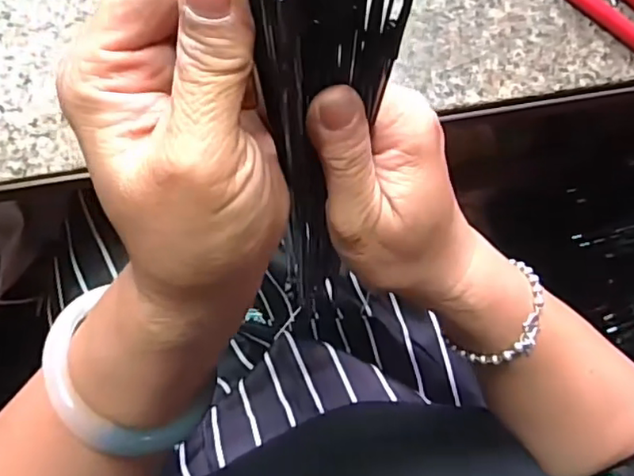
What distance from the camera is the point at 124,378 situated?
8.26 inches

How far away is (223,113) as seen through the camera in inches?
5.66

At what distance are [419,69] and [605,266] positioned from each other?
0.72 metres

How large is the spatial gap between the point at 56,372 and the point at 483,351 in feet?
0.59

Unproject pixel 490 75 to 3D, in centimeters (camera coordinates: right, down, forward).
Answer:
(11.2, -10.4, 34.4)

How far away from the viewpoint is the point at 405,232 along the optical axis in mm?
210

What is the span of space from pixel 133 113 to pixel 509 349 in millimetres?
198

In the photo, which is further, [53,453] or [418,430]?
[418,430]

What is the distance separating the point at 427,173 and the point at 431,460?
0.16 metres

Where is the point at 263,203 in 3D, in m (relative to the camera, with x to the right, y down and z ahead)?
(-0.014, -0.011, 0.161)

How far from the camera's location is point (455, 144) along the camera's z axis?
1090 mm

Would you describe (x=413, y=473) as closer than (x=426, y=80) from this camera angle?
Yes

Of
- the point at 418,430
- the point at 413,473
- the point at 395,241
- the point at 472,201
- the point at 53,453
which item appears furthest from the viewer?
the point at 472,201

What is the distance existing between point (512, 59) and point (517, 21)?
27 mm

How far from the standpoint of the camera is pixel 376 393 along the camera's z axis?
1.359ft

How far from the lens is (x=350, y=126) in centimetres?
18.5

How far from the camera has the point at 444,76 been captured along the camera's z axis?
343mm

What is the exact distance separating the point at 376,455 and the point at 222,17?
0.799 feet

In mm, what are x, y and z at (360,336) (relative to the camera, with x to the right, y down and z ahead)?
(36, 72, 453)

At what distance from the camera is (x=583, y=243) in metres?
0.94

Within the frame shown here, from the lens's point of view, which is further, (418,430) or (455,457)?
(418,430)

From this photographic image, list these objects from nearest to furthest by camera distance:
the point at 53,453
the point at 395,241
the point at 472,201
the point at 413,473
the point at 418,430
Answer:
1. the point at 395,241
2. the point at 53,453
3. the point at 413,473
4. the point at 418,430
5. the point at 472,201

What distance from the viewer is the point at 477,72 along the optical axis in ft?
1.13
